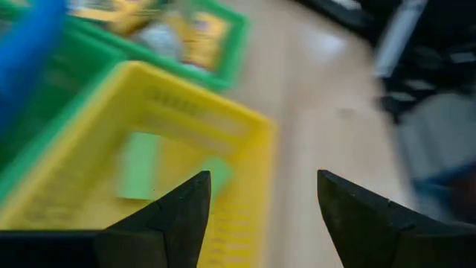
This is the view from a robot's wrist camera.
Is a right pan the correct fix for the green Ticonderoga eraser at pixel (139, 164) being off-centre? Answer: no
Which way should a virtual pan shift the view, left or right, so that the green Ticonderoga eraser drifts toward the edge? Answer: right
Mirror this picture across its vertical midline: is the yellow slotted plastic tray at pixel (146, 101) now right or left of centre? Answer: right
